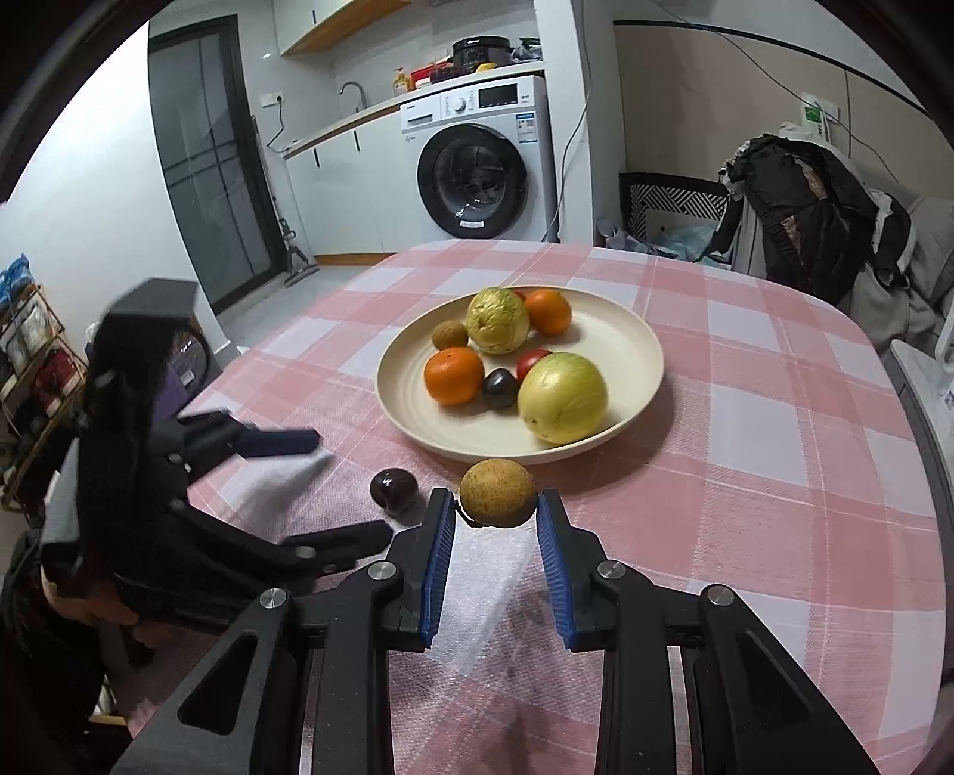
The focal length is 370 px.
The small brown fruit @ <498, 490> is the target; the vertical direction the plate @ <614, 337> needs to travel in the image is down.
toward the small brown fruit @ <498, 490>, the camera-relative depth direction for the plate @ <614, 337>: closer
